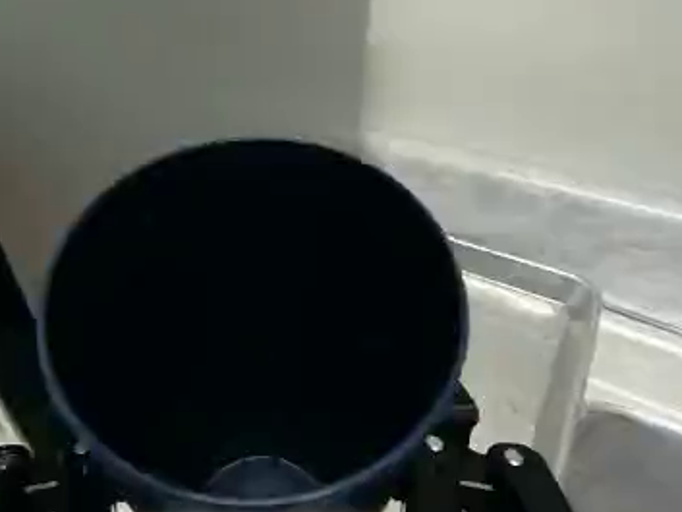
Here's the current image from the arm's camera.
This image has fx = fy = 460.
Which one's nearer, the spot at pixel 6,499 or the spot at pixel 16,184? The spot at pixel 6,499.
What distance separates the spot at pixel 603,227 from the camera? 0.447m.
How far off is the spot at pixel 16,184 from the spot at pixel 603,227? 0.452m.
